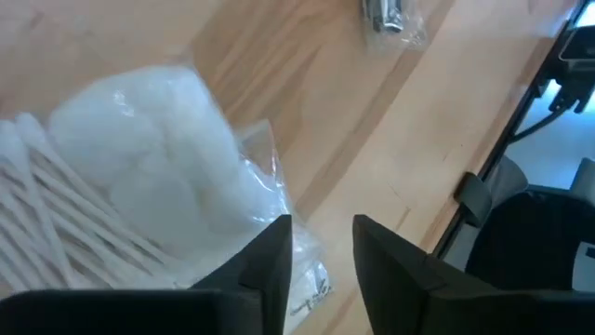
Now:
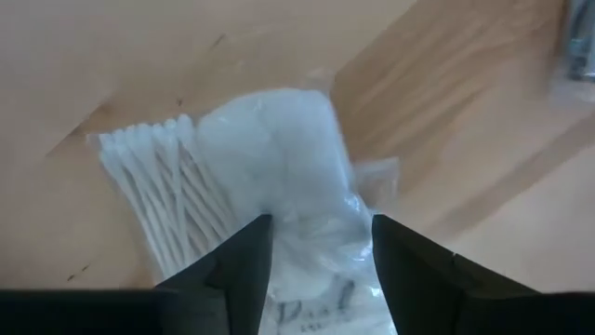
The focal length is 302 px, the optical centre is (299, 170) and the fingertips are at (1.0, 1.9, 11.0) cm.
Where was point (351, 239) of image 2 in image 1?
[254, 203]
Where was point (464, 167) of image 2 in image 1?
[323, 120]
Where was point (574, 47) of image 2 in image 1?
[370, 8]
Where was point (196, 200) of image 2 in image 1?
[66, 207]
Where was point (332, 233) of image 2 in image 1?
[233, 201]
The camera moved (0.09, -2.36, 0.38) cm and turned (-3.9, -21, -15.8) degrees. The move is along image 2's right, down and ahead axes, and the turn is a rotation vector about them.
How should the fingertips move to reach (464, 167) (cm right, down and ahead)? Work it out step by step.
In image 1: (323, 120)
Lens distortion: small
Without the rotation = (323, 120) rotated by (3.9, 21, 15.8) degrees = (461, 118)
Disparity in y = 118 − 167 = -49 px
Pixels from centre = 118 − 170 = -52 px
Depth = (focal length × move down − pixels from centre × move ahead) / disparity = (302 × (-2.36) − (-52) × 0.38) / (-49) = (-712.72 − (-19.76)) / (-49) = -692.96 / (-49) = 14.1 cm
Right of the camera = (x − centre x) × depth / focal length = (464 − 299) × 14.1 / 302 = 7.7 cm
Down from the camera = (y − centre y) × depth / focal length = (167 − 170) × 14.1 / 302 = -0.1 cm
From the fingertips = (right, down, depth) − fingertips = (7.7, -0.1, 14.1) − (1.0, 1.9, 11.0) = (6.7, -2.0, 3.1) cm
Between the fingers? no
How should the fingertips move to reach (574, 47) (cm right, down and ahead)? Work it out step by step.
In image 1: (370, 8)
Lens distortion: small
Without the rotation = (370, 8) rotated by (3.9, 21, 15.8) degrees = (571, -8)
Disparity in y = -8 − 47 = -55 px
Pixels from centre = -8 − 170 = -178 px
Depth = (focal length × move down − pixels from centre × move ahead) / disparity = (302 × (-2.36) − (-178) × 0.38) / (-55) = (-712.72 − (-67.64)) / (-55) = -645.08 / (-55) = 11.7 cm
Right of the camera ≈ 10.8 cm
Down from the camera ≈ -4.8 cm
From the fingertips = (right, down, depth) − fingertips = (10.8, -4.8, 11.7) − (1.0, 1.9, 11.0) = (9.8, -6.7, 0.7) cm
Between the fingers? no
